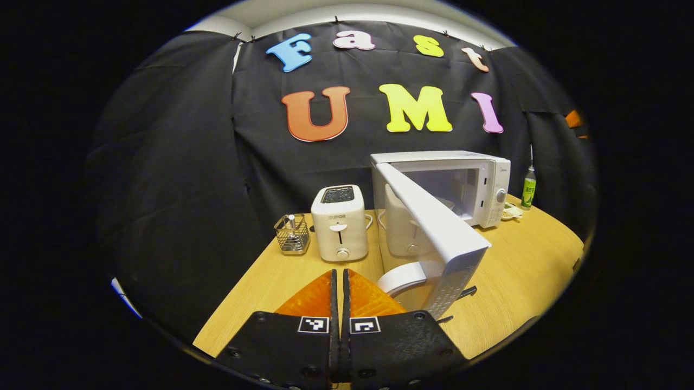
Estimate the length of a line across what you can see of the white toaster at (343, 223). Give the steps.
Real size ≈ 11.1 cm
Opposite edges: (313, 228), (366, 220)
Size in the image = √((366 − 313)² + (228 − 220)²) = 54 px
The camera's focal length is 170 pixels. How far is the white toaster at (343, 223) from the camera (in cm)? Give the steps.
Depth = focal length × real size / size in the image = 170 × 11.1 / 54 = 34.9 cm
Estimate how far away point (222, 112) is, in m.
0.504
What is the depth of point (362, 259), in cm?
38.5
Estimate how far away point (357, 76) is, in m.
0.585
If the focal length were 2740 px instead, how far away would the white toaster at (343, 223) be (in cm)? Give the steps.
Depth = focal length × real size / size in the image = 2740 × 11.1 / 54 = 563.2 cm
